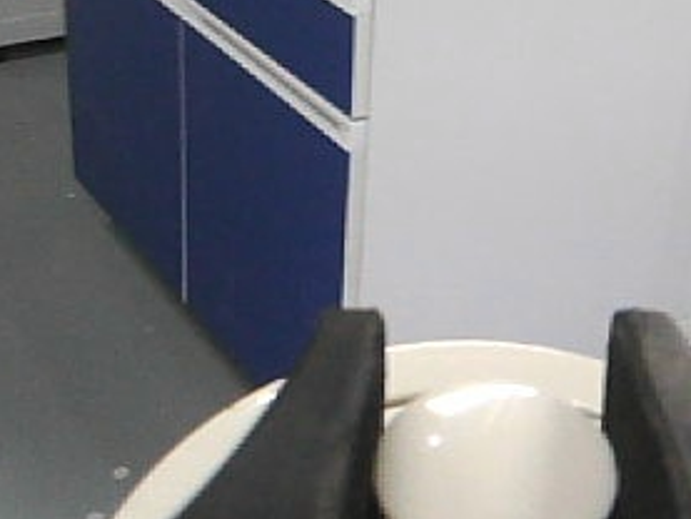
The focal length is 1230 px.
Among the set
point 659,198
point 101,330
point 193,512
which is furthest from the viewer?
point 101,330

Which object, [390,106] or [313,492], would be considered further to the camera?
[390,106]

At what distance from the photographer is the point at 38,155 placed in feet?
7.307

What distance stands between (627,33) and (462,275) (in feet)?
1.120

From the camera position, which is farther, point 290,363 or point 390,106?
point 290,363

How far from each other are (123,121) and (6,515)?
1.775ft

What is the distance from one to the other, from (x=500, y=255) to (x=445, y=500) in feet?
4.449

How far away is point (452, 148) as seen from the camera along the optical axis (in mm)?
1323

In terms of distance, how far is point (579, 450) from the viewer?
0.113 meters

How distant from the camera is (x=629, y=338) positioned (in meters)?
0.110

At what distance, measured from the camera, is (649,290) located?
1.662 metres

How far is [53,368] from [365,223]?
28.21 inches

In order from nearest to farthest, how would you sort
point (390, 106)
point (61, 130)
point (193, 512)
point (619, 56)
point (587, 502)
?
point (193, 512) < point (587, 502) < point (390, 106) < point (619, 56) < point (61, 130)

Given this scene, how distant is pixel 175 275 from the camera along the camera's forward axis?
5.859 ft

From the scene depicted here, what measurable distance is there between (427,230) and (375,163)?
0.417 ft

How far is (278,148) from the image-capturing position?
1396mm

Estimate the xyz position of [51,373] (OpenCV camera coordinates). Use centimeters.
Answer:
(-41.1, 15.5, 184.8)

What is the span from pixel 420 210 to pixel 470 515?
1.240 m

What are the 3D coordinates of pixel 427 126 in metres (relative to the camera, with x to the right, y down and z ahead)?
(0.086, -0.140, 1.287)

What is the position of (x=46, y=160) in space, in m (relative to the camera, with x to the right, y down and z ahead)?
(-0.515, -0.176, 2.211)

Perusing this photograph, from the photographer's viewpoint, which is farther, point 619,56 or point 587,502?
point 619,56

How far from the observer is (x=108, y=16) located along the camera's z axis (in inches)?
68.33

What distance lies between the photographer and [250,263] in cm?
154.8
